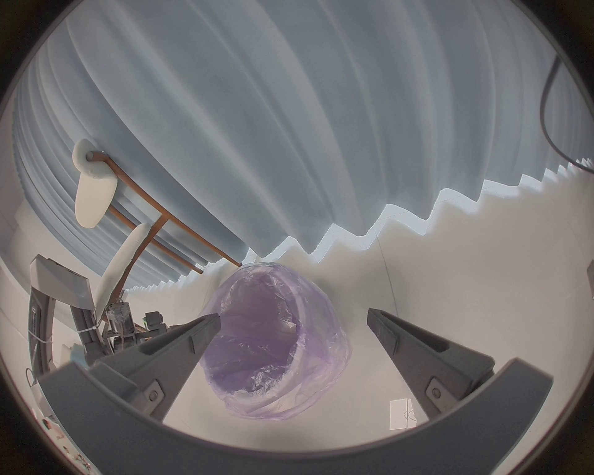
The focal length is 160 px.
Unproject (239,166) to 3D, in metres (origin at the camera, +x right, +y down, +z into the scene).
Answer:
(-0.120, -0.147, 0.307)

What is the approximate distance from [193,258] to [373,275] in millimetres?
833

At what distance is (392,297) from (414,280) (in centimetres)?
7.3

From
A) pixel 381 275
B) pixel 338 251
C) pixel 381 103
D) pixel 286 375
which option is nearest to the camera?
pixel 286 375

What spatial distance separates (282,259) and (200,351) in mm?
549

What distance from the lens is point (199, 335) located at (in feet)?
0.20

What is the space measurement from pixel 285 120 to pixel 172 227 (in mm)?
630

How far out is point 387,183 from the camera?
420 millimetres

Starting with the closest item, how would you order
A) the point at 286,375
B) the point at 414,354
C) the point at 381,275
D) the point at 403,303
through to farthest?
the point at 414,354 < the point at 286,375 < the point at 403,303 < the point at 381,275

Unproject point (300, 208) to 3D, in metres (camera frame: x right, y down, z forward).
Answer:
(0.009, -0.079, 0.432)

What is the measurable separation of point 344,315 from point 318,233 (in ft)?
0.85

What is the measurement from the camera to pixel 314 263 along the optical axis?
533mm

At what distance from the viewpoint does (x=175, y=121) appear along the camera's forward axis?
0.915ft

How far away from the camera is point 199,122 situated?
0.30 m

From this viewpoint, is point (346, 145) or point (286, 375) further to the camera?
point (346, 145)

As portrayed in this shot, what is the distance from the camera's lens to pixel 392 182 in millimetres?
408

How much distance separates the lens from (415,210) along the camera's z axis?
399 millimetres

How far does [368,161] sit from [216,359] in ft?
1.69

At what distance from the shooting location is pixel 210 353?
0.741 ft

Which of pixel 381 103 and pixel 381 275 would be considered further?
pixel 381 275

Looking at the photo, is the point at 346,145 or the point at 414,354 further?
the point at 346,145

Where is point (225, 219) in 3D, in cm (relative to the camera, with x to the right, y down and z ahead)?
(-22.5, -5.6, 47.9)

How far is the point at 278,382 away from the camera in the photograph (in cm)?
15.1
